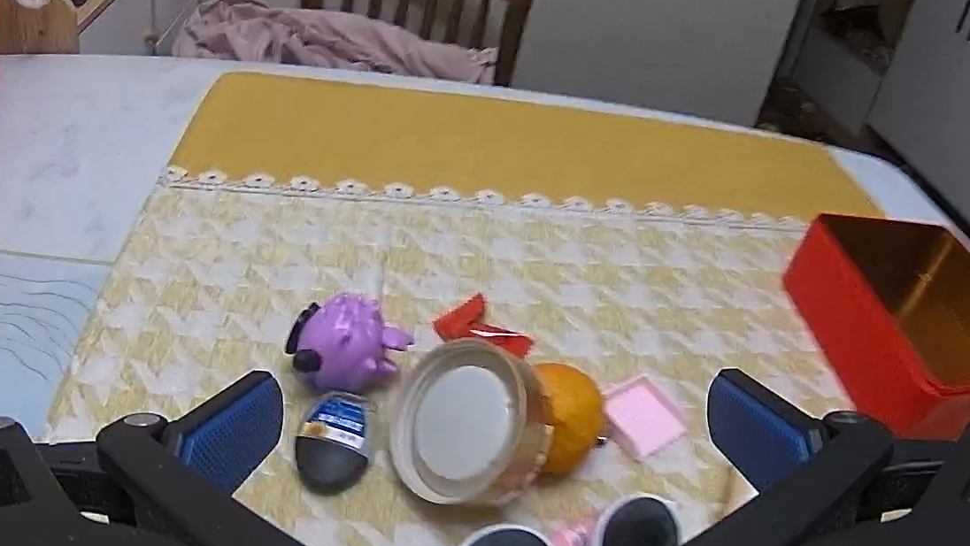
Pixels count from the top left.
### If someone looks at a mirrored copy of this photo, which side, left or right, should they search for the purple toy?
Right

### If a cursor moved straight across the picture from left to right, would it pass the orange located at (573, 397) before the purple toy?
No

